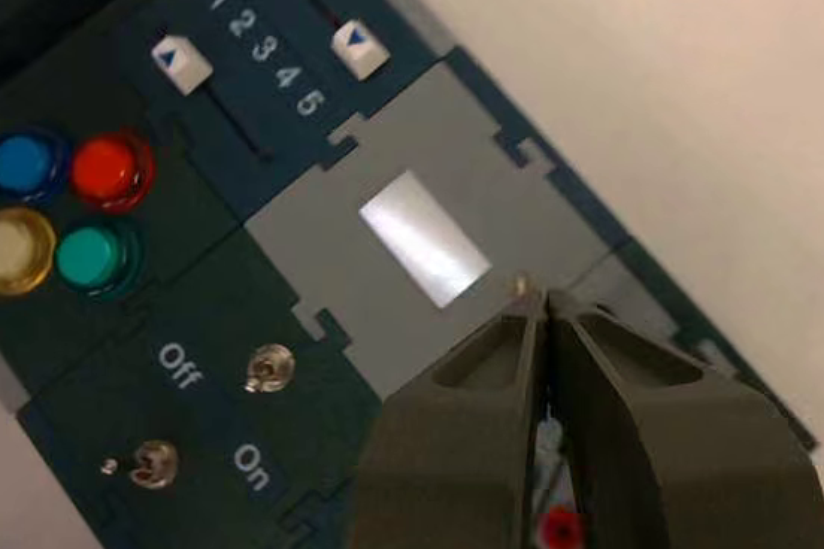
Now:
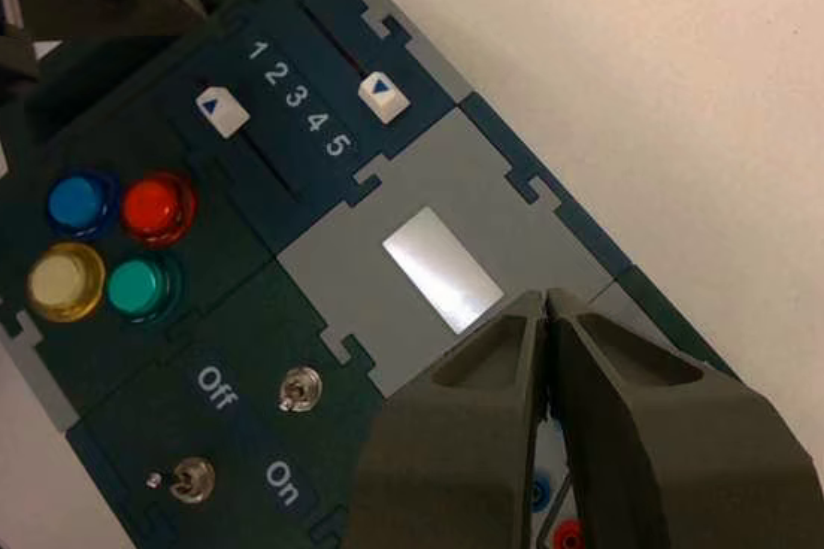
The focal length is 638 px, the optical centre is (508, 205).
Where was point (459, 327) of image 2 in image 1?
[441, 301]
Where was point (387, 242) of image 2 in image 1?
[364, 209]
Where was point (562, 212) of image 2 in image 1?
[555, 178]
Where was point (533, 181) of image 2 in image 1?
[524, 143]
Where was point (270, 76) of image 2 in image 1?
[236, 26]
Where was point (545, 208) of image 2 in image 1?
[537, 172]
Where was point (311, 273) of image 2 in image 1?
[281, 243]
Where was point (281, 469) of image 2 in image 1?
[250, 452]
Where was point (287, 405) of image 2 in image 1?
[254, 385]
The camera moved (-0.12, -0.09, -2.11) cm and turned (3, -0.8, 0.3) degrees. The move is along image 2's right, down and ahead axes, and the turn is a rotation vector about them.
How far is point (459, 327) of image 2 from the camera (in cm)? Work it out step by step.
In image 1: (441, 301)
Lens distortion: small
Without the rotation = (441, 301) rotated by (-3, 0.8, -0.3) degrees = (450, 336)
Shift in x = 450 - 459 = -9 px, too small to triangulate
Depth by eye ~ 25.1 cm
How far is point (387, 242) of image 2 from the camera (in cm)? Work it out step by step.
In image 1: (364, 209)
Lens distortion: small
Without the rotation = (364, 209) rotated by (-3, 0.8, -0.3) degrees = (373, 243)
Shift in x = 373 - 387 = -14 px
Pixels from centre = 373 - 508 = -135 px
Depth = (focal length * move right - pixels from centre * move ahead) / shift = (638 * (-0.12) - (-135) * (-2.11)) / (-14) = (-76.56 - 284.85) / (-14) = -361.41 / (-14) = 25.8 cm
